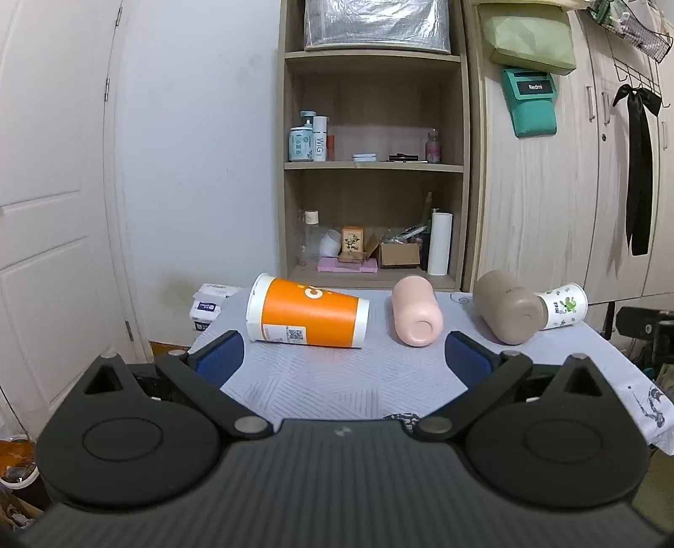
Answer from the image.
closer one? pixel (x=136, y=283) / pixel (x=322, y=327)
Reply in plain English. It's pixel (x=322, y=327).
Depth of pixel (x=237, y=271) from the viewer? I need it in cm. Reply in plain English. 122.8 centimetres, roughly.
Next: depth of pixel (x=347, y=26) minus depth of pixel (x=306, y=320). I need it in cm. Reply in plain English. Close to 28.4 centimetres.
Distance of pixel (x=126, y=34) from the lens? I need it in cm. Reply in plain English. Around 89.6 centimetres.
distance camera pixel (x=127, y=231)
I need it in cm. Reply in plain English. I'd estimate 119.3 centimetres.
